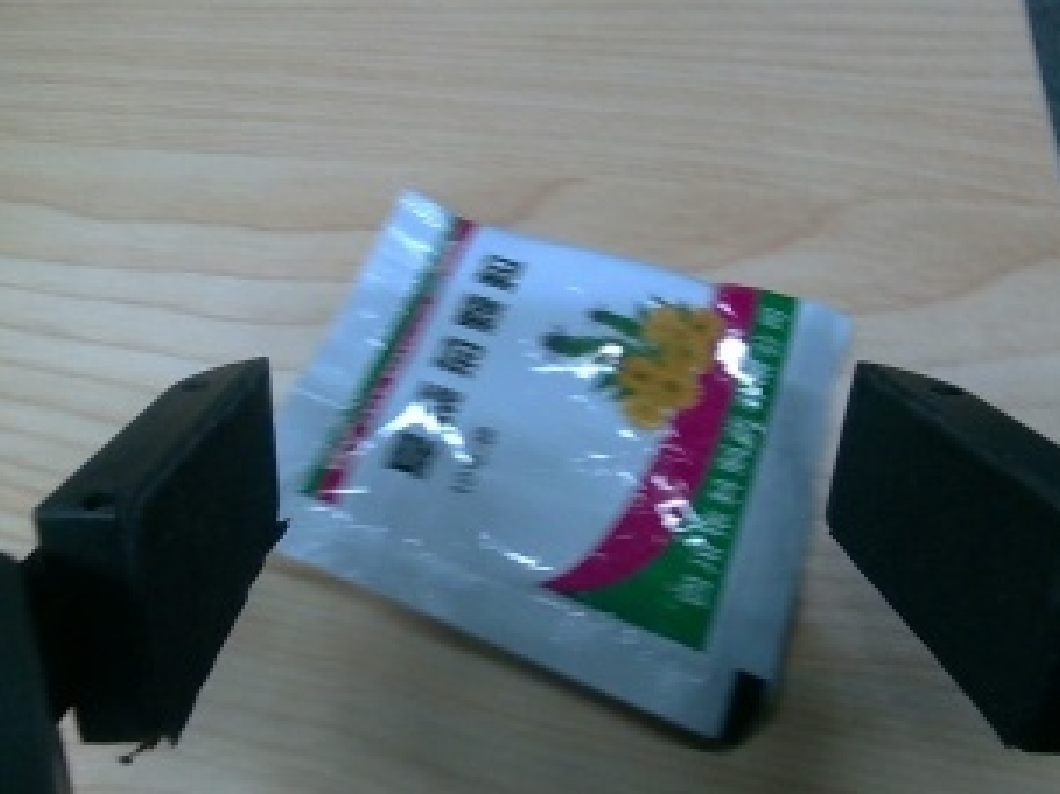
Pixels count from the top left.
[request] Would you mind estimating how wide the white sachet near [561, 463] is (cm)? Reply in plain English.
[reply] In reality, the white sachet near [561, 463] is 8.6cm wide.
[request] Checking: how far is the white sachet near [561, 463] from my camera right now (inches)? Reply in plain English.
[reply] The estimated depth of the white sachet near [561, 463] from the camera is 4.7in.
